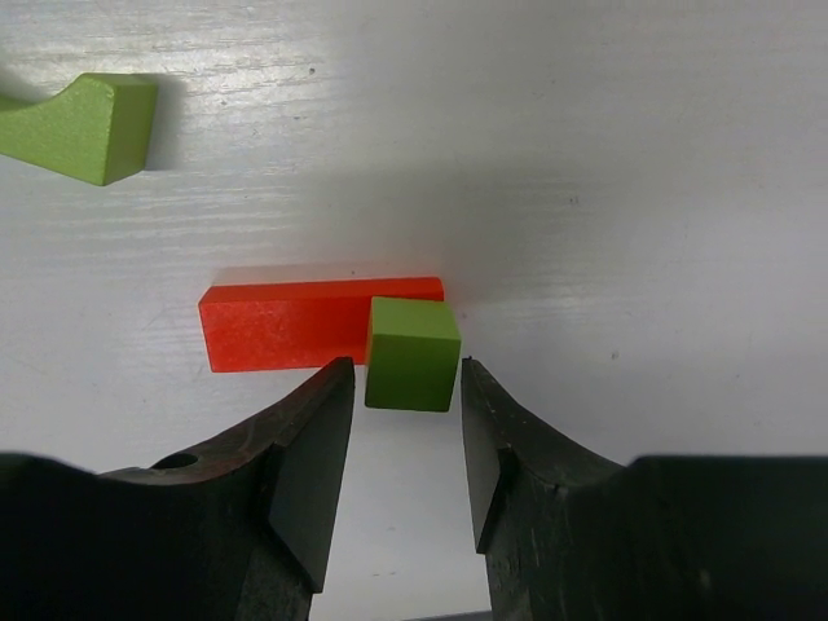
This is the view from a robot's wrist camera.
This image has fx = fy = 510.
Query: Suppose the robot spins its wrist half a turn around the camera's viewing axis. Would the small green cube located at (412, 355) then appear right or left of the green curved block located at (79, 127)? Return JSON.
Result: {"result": "left"}
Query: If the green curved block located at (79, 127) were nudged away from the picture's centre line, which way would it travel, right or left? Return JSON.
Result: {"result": "left"}
